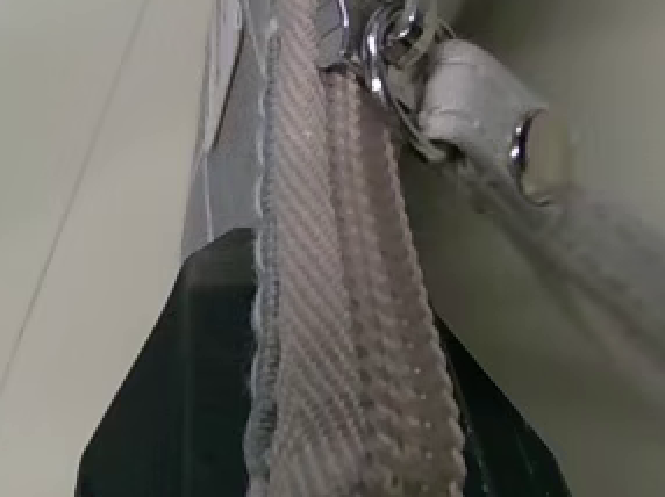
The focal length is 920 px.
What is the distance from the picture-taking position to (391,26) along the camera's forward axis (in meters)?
0.07

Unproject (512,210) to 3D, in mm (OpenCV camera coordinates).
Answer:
(16, -4, 85)

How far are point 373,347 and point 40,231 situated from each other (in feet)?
0.93

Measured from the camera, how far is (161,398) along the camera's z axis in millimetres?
67

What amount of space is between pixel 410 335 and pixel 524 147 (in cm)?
2.2

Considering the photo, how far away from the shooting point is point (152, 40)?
31.7 cm

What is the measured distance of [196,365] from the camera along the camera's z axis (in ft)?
0.22

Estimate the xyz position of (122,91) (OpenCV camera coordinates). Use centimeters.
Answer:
(-7.5, -5.6, 31.9)

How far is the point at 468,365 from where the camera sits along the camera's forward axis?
0.07m

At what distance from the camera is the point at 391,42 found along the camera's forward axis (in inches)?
2.85

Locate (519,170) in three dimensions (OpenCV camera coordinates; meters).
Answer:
(0.015, -0.006, 0.077)

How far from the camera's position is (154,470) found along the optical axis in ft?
0.21

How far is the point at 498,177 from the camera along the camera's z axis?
0.254 feet

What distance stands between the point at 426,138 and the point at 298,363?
21 millimetres

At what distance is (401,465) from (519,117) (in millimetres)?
32

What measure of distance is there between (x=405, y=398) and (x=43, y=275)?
263 millimetres

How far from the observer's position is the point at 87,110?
338 millimetres
